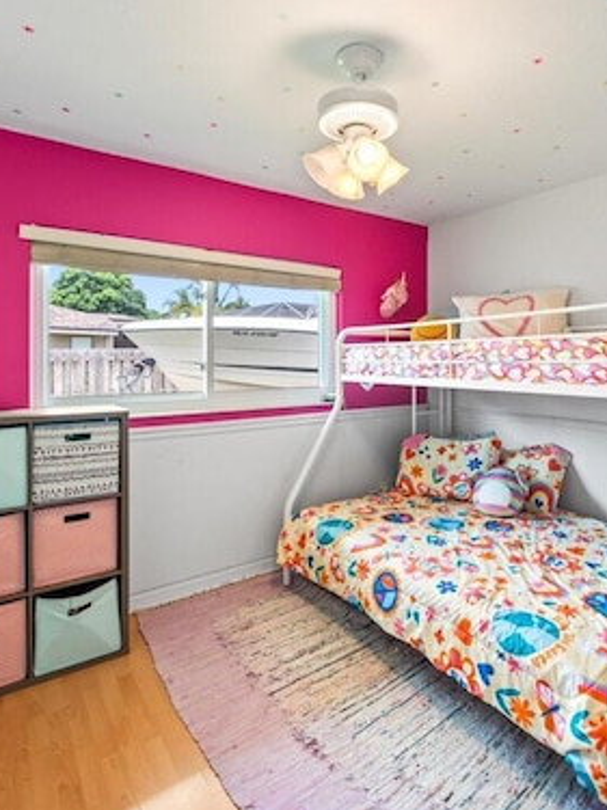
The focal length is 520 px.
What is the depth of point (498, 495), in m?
2.70
